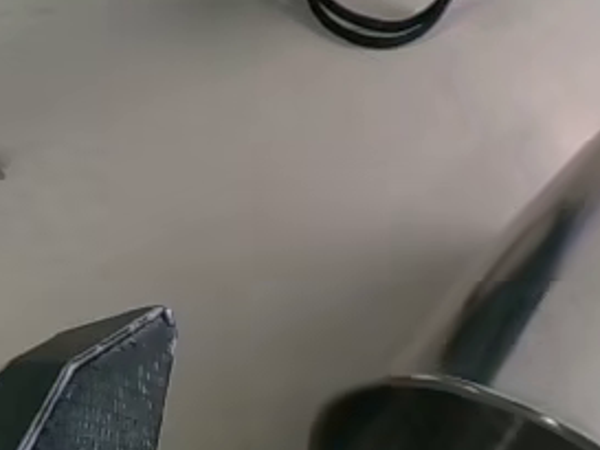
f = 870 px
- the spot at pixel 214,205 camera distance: 15.4cm.
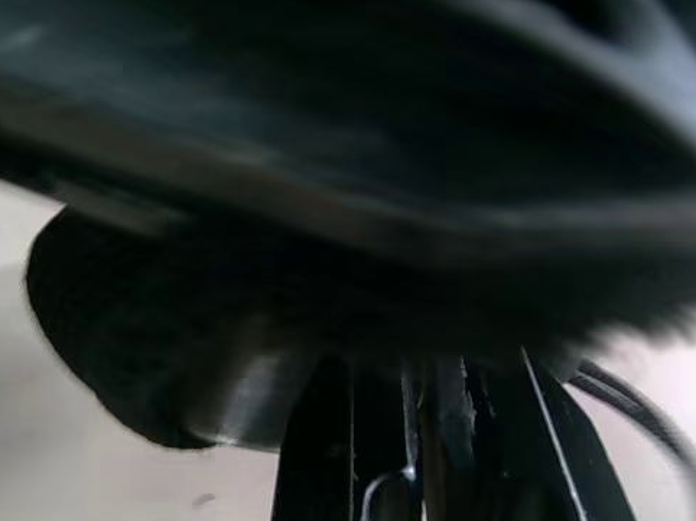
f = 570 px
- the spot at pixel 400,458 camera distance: 6.3cm.
